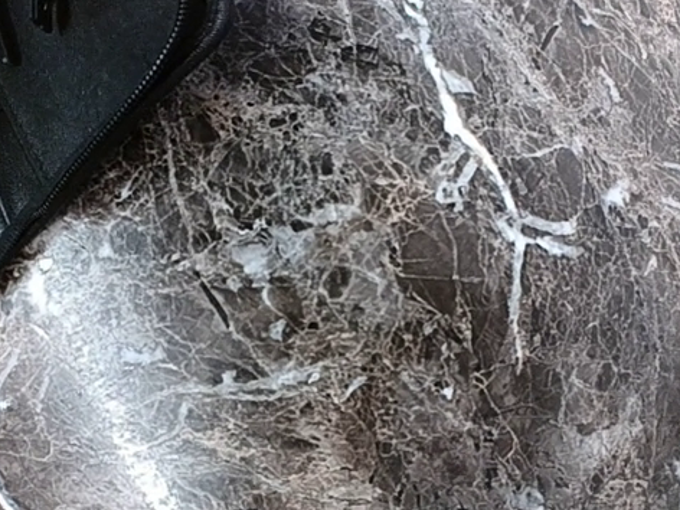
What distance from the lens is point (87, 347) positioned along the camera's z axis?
0.15 m

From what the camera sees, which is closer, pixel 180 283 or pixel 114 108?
pixel 114 108

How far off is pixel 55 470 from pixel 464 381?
5.90 inches

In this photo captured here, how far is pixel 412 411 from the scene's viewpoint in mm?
156

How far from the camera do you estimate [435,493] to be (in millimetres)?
153

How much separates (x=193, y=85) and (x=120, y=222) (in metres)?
0.06

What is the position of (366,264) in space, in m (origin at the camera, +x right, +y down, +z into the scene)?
(0.009, 0.003, 0.161)

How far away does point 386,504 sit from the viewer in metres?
0.15

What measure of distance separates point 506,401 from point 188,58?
0.15 meters

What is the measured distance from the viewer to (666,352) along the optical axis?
0.537 feet

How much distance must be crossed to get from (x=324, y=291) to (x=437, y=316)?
38 mm

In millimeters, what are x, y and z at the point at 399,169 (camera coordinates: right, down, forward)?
(20, -29, 165)

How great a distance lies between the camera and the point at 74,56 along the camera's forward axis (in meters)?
0.14

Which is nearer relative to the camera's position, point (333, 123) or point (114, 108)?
point (114, 108)

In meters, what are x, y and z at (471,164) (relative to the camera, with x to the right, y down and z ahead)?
(0.046, -0.032, 0.167)

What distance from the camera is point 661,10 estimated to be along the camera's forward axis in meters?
0.18

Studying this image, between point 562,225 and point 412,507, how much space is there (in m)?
0.11

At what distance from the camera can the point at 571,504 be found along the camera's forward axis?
0.15m

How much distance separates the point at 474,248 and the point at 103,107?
13.0cm

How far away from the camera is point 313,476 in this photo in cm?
15.2
